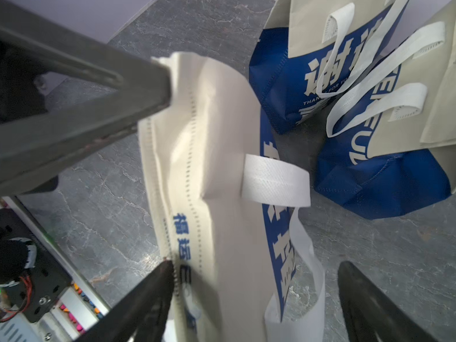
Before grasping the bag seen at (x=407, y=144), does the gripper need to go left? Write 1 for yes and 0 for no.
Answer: 0
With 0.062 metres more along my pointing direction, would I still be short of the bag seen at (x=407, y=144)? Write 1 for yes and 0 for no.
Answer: 1
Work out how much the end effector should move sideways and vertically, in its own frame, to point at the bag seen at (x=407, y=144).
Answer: 127 millimetres right, 28 millimetres up
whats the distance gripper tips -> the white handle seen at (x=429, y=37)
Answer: 266 millimetres
